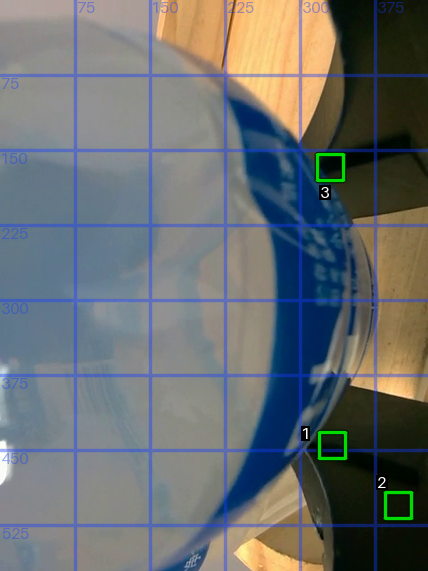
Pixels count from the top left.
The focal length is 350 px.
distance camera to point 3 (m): 0.08
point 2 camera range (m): 0.06
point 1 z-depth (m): 0.08
